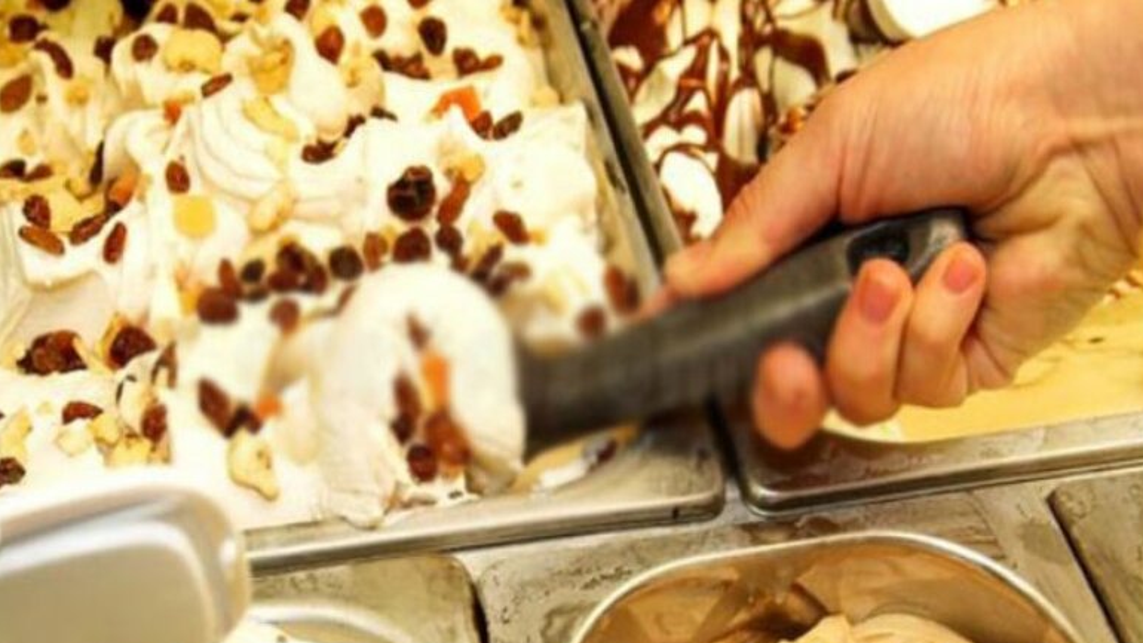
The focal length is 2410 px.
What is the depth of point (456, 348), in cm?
60.4
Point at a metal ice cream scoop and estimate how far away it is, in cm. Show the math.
Pixel: (719, 334)
Edge pixels: (527, 423), (964, 223)
Apparent span = sqrt((964 - 527)**2 + (423 - 223)**2) = 481 px
Physical span ~ 12.5 cm
Depth = focal length * physical span / apparent span = 2410 * 12.5 / 481 = 62.6 cm
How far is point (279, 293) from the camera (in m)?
0.633
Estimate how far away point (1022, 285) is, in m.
0.928
